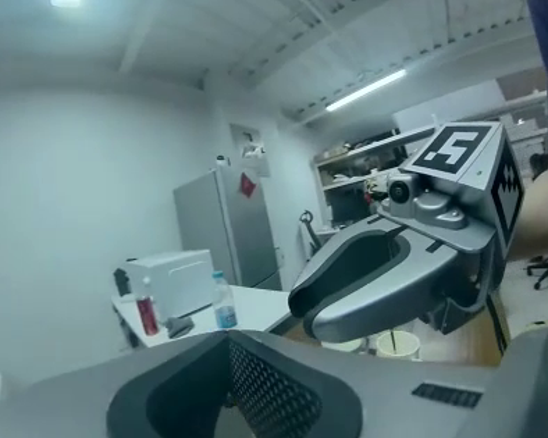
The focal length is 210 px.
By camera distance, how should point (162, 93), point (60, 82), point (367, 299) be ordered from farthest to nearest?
1. point (162, 93)
2. point (60, 82)
3. point (367, 299)

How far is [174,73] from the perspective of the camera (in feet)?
6.264

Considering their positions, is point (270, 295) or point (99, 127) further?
point (99, 127)

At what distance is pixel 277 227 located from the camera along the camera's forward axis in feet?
8.068

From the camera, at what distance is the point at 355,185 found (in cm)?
363.6

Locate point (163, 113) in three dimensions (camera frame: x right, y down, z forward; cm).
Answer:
(-103.0, -104.7, 171.4)

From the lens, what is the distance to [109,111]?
1.304 metres

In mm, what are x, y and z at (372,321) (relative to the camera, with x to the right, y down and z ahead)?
(55, 55, 107)

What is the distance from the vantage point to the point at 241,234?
138.9cm

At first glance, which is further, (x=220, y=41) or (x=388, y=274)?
(x=220, y=41)

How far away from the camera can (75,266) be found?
996mm

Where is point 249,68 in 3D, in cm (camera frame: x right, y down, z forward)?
(-23.4, -192.7, 235.1)

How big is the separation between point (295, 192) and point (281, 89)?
5.234 ft

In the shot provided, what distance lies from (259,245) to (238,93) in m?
1.965

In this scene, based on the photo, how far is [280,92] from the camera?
9.916ft

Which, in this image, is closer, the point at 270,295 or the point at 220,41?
the point at 270,295

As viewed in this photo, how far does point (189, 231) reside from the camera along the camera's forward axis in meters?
1.508

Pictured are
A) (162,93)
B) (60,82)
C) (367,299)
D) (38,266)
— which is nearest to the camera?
(367,299)

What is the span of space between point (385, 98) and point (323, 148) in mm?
1450

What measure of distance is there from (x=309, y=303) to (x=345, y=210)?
3.533 metres

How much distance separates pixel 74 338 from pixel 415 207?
179.0 centimetres

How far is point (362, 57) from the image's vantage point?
2.546 metres

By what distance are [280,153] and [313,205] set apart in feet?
3.481
